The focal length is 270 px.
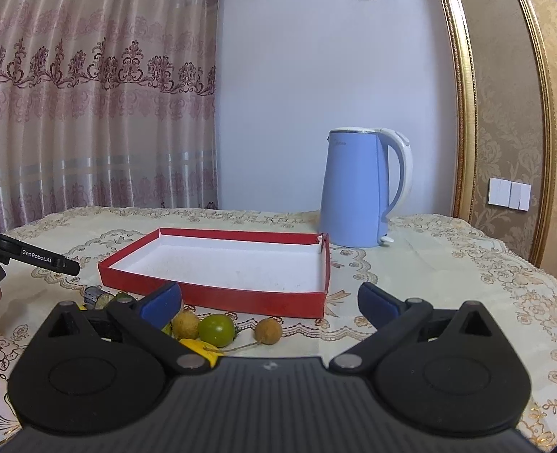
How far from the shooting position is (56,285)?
0.994ft

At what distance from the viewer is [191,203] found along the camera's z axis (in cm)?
144.7

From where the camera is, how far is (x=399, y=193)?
45.2cm

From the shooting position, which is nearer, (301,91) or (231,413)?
(231,413)

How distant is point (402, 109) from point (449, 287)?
0.819m

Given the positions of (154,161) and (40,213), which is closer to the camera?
(40,213)

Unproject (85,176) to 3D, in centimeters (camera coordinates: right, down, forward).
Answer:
(-82.0, -21.0, 91.0)

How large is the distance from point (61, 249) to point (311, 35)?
1273 mm

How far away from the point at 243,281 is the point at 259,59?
1256 millimetres

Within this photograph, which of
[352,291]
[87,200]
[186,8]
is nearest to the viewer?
[352,291]

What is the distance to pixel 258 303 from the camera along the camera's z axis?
0.289m

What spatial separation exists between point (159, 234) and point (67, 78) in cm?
98.6

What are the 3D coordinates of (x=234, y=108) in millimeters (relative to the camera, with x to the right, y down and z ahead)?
(-239, -643, 1349)

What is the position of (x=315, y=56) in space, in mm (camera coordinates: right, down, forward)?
(177, -774, 1039)

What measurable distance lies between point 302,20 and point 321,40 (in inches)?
6.69

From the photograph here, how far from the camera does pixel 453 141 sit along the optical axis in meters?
0.814

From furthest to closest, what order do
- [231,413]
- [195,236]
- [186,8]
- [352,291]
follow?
[186,8]
[195,236]
[352,291]
[231,413]

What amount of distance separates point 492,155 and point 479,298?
66.2cm

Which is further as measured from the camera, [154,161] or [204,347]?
[154,161]

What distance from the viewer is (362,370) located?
0.055 meters

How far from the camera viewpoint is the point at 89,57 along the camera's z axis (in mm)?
755

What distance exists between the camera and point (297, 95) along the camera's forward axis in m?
1.142

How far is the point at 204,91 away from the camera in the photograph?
53.84 inches
